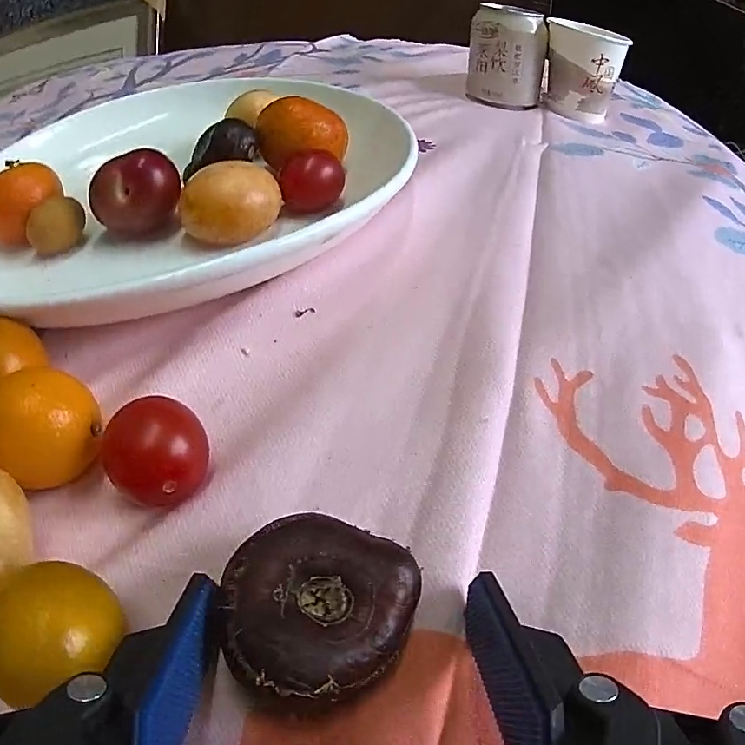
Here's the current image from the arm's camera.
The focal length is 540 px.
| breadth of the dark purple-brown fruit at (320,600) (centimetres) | 4.0 |
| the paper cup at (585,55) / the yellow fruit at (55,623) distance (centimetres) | 47.2 |
